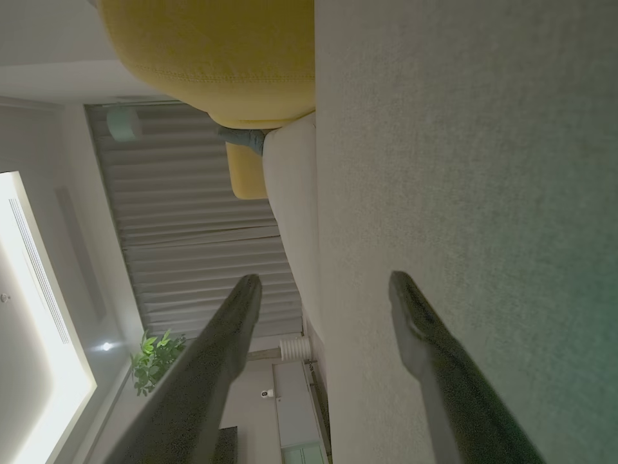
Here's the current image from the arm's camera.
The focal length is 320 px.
Please tell me whether pixel (71, 419) or pixel (513, 276) is farther from the camera. Reply in plain English.
Pixel (71, 419) is the more distant one.
Along the viewing direction, how far away is pixel (255, 24)? Round it. Reply in plain English.
It's roughly 49 cm from the lens.
What's nearer the camera in this picture, pixel (81, 169) or pixel (307, 170)? Reply in plain English.
Pixel (307, 170) is nearer the lens.
What's the distance from my viewpoint to pixel (439, 22)? Round it. Reply in plain English.
Around 13 cm.
Let me know the depth of pixel (315, 382). Round it. Reply in plain English.
The camera is 333 cm from pixel (315, 382).
How far is pixel (71, 419) from pixel (439, 22)? Round it. Reply in plain English.
389 cm or so.
Estimate the true distance between pixel (315, 382) and pixel (81, 169). Round it. Reply in plain English.
I get 338 cm.
